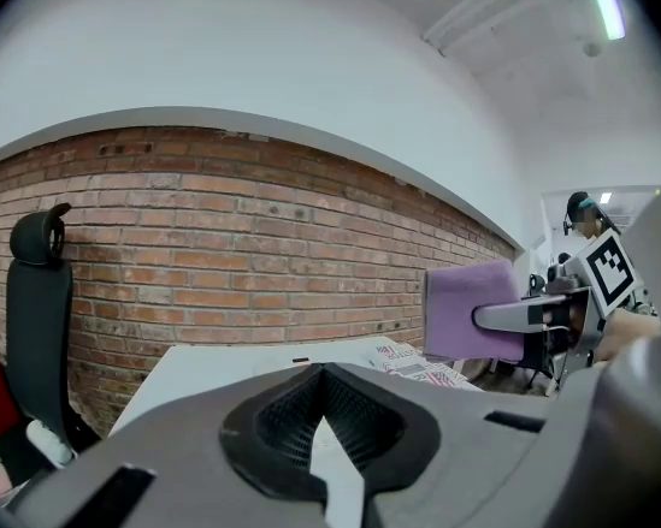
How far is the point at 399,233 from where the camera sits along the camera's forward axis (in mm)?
783

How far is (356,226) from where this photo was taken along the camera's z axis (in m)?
0.690

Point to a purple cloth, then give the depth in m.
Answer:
[467,310], 0.181 m

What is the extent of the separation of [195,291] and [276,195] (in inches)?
15.54

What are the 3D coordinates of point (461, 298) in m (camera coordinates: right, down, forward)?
(0.152, 0.038, 0.184)

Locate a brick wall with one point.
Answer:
(234, 247)

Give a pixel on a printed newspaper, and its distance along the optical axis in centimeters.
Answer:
(408,360), 47.0 centimeters

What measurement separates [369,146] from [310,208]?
0.287 meters

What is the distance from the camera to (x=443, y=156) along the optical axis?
0.720 metres

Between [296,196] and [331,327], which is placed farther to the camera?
[331,327]

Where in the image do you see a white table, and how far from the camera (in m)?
(211,373), 0.350 m

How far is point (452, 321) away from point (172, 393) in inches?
20.18

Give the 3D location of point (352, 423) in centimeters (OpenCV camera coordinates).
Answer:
(1.1, 7.4, 6.7)

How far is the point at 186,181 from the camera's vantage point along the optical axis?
438 mm

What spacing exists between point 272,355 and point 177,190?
58.7 cm

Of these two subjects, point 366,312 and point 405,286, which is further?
point 405,286

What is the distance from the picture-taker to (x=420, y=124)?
655mm

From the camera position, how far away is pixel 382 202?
0.739m

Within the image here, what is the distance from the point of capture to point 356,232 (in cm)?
69.0

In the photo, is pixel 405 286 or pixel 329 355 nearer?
pixel 329 355

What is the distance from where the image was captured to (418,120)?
2.129 feet

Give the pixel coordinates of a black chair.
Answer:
[36, 319]
